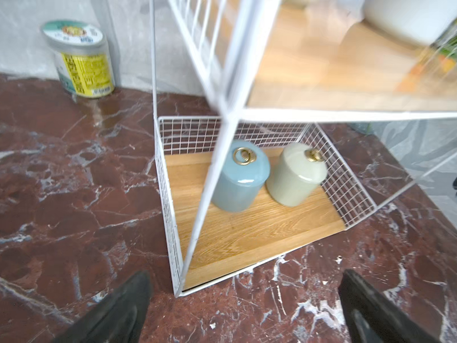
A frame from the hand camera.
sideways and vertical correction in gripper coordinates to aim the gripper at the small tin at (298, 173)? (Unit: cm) 7.8cm right; 4.0cm down
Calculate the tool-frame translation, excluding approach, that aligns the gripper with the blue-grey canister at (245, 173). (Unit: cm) 0.1cm right; 2.3cm down
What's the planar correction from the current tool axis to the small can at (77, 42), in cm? 25.7cm left; 12.0cm up
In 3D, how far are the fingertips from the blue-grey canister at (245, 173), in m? 0.152m
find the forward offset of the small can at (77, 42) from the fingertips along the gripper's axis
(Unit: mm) 284mm
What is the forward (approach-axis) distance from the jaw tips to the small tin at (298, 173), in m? 0.183m
